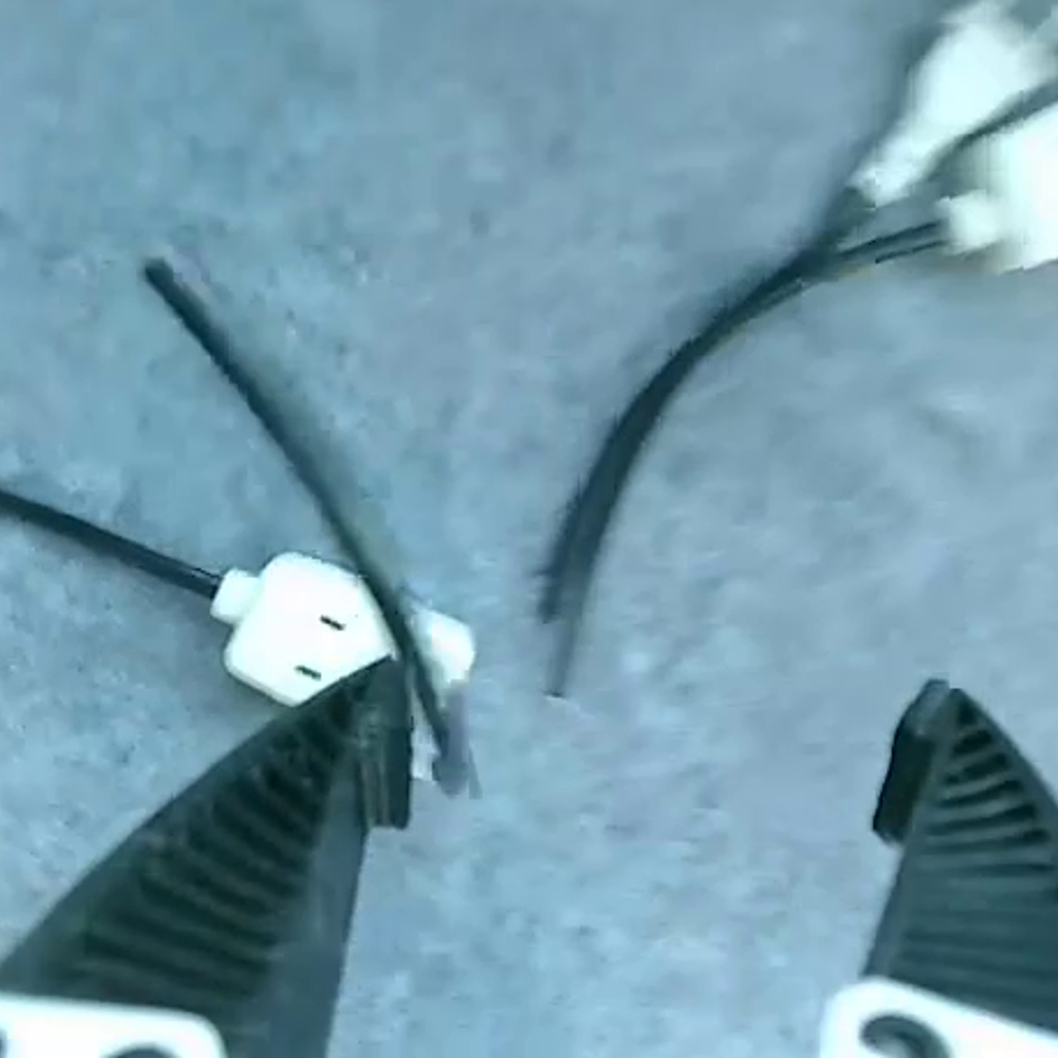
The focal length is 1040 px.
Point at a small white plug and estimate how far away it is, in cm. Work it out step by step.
Pixel: (989, 63)
Edge pixels: (935, 44), (996, 119)
Apparent span = √((996 - 935)² + (119 - 44)²) = 97 px
Physical span ≈ 2.1 cm
Distance from the camera = focal length × physical span / apparent span = 1040 × 2.1 / 97 = 22.5 cm
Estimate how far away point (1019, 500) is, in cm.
23.8
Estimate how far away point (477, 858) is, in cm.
25.3
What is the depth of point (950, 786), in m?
0.10
